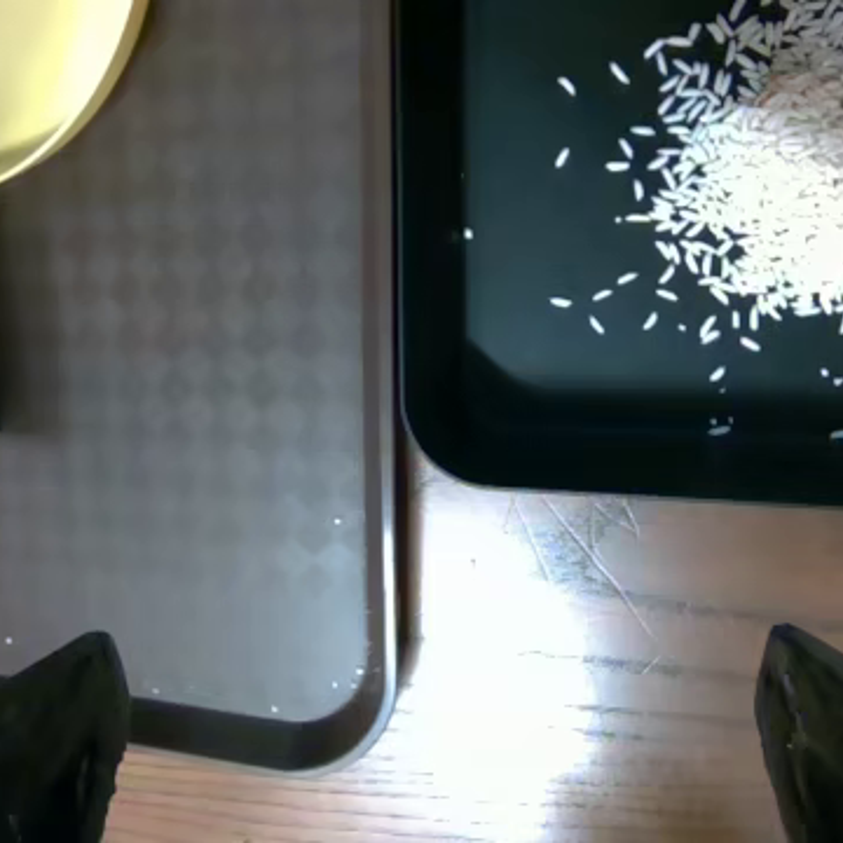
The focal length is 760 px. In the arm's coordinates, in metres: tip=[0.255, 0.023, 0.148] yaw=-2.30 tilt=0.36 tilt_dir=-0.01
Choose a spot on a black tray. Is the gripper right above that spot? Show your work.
Black tray: at (544, 406)
Spot straight below the gripper: (535, 470)
Error right in the image ≈ -0.001 m
Error up in the image ≈ 0.014 m
Image right, in the arm's axes = (cos(yaw), sin(yaw)) = (cos(-2.30), sin(-2.30)) = (-0.666, -0.746)
Image up, in the arm's axes = (-sin(yaw), cos(yaw)) = (0.746, -0.666)
Move = error right * image right + error up * image up = -0.001 * (-0.666, -0.746) + 0.014 * (0.746, -0.666) = (0.011, -0.009) m
Target = tip + move = (0.255, 0.023) + (0.011, -0.009) = (0.266, 0.014) m
Length of the move = sqrt(0.011^2 + (-0.009)^2) = 0.014 m
Lined up (within 0.02 m)? 0.014 < 0.02, so yes
